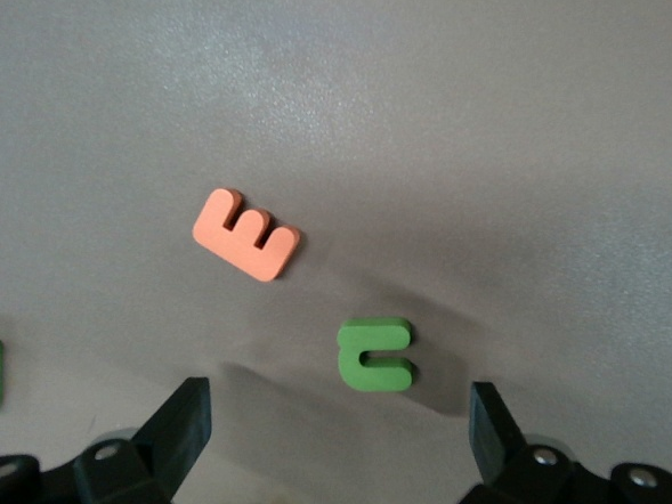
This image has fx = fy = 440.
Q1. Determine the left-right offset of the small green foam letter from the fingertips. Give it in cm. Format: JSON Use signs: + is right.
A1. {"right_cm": 0.9}

